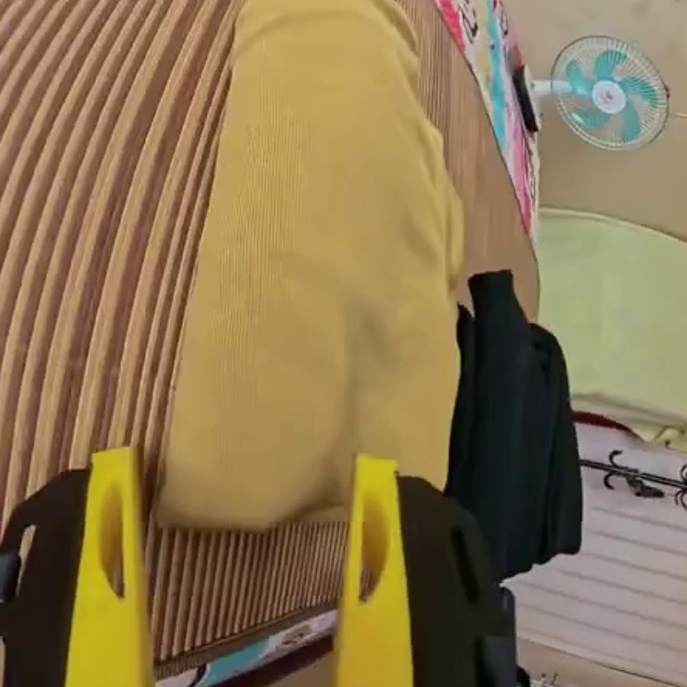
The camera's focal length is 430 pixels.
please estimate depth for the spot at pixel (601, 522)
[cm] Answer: 252.5 cm or so.
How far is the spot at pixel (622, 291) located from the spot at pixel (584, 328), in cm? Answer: My estimate is 34.5 cm.
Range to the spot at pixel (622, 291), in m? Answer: It's about 2.442 m away.
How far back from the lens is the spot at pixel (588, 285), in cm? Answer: The camera is 251.4 cm from the spot at pixel (588, 285).
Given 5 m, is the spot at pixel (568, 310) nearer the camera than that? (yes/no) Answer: yes
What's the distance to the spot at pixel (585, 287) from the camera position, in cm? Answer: Somewhere near 252.2 cm.
